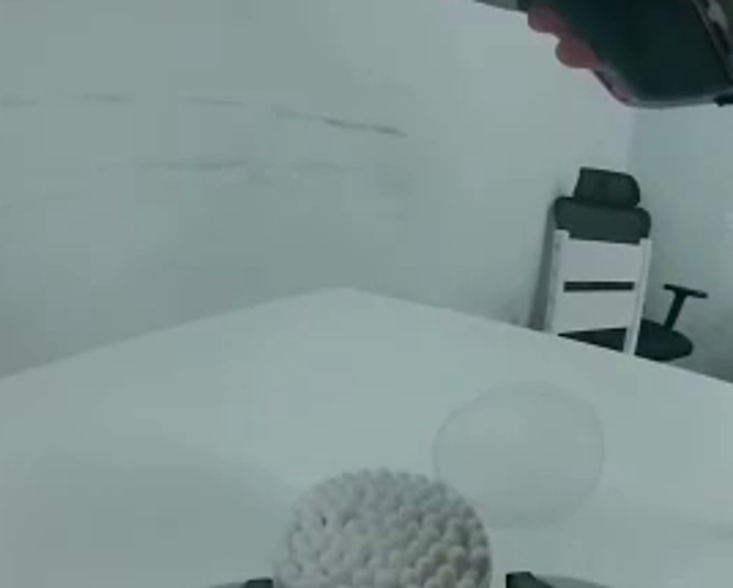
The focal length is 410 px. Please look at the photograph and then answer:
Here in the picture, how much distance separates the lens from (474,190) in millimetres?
1356

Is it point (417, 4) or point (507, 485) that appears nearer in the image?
point (507, 485)

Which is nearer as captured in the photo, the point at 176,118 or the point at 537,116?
the point at 176,118

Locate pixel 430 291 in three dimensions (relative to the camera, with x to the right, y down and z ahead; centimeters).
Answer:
(19.5, -1.1, 125.9)

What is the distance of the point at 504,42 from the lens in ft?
4.473

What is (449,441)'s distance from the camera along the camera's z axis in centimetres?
27.2

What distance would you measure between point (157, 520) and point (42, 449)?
0.131 metres

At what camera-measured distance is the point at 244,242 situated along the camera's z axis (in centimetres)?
77.6

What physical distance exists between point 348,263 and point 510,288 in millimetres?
974

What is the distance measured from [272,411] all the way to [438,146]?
41.45 inches

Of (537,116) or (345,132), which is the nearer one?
(345,132)

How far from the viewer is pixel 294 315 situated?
54.2cm

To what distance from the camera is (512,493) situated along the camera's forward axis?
0.714 ft

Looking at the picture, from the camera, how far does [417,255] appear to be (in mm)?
1179

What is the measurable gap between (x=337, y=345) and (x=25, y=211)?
0.482m

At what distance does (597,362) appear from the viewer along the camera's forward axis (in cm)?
40.6

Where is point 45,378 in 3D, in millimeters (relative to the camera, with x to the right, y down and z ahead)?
(-318, 70, 349)
